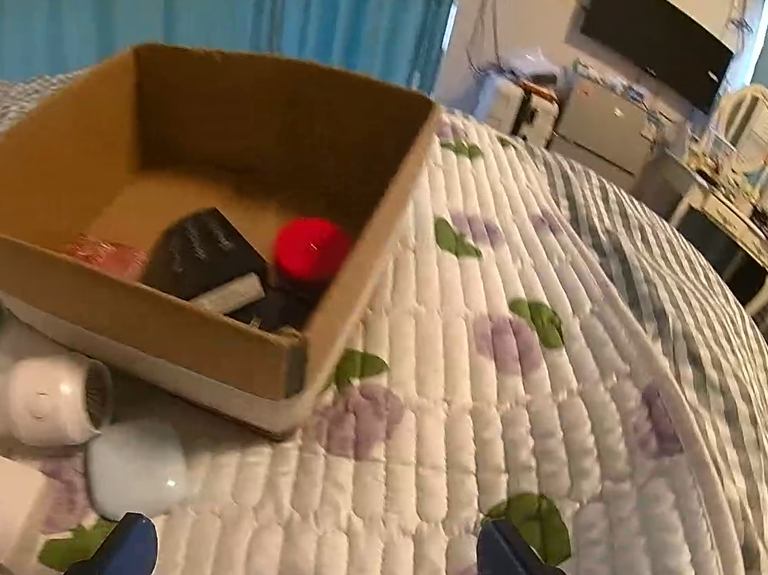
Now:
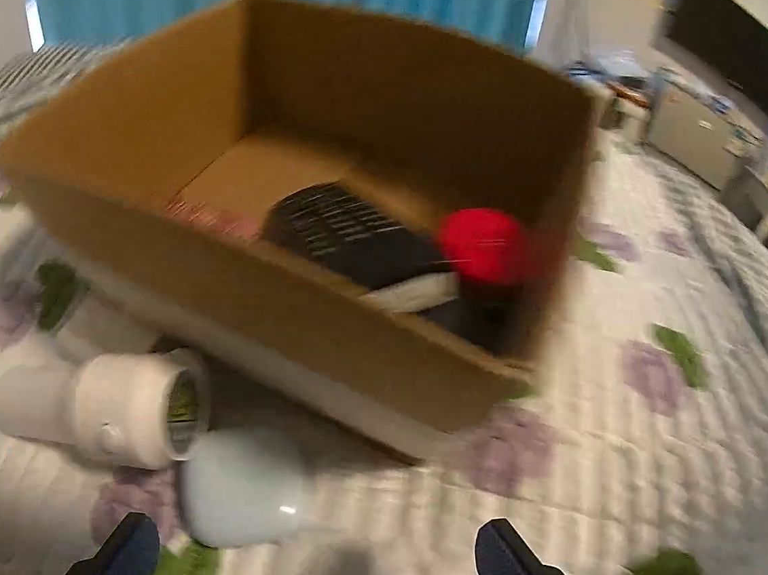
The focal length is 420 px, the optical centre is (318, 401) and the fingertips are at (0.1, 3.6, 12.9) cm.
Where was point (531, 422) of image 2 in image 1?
[382, 395]
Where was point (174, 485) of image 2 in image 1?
[84, 474]
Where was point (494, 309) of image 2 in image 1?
[303, 298]
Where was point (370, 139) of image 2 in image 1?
[245, 165]
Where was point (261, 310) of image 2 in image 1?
[124, 319]
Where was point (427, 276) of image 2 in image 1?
[246, 278]
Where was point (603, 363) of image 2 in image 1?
[455, 338]
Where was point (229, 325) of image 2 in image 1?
[110, 336]
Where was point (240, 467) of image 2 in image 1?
[132, 453]
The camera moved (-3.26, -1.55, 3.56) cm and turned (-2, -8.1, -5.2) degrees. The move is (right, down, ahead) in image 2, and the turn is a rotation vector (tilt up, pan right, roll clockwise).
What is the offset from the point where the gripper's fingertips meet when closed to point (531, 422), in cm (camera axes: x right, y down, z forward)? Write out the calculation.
Same point in image 1: (382, 395)
Lens distortion: too large to triangulate
Estimated depth ~ 16.9 cm
Right of the camera ~ 9.4 cm
Down from the camera ~ 1.0 cm
From the fingertips = (right, down, depth) - fingertips = (9.4, 1.0, 16.9) - (0.1, 3.6, 12.9) = (9.3, -2.6, 4.0) cm
Between the fingers? no
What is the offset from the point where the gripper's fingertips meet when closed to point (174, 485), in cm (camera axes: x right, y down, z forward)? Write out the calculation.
Same point in image 1: (84, 474)
Lens distortion: large, but it mostly cancels out here
Without the rotation = (84, 474) rotated by (2, 8.1, 5.2) degrees = (153, 437)
Shift in y = 437 - 485 = -48 px
Pixels from centre = 437 - 401 = 36 px
Depth = (focal length * move down - pixels from centre * move ahead) / shift = (420 * (-1.55) - 36 * 3.56) / (-48) = (-651 - 128.16) / (-48) = -779.16 / (-48) = 16.2 cm
Right of the camera ~ -5.9 cm
Down from the camera ~ 3.5 cm
From the fingertips = (right, down, depth) - fingertips = (-5.9, 3.5, 16.2) - (0.1, 3.6, 12.9) = (-6.0, -0.1, 3.3) cm
Between the fingers? no
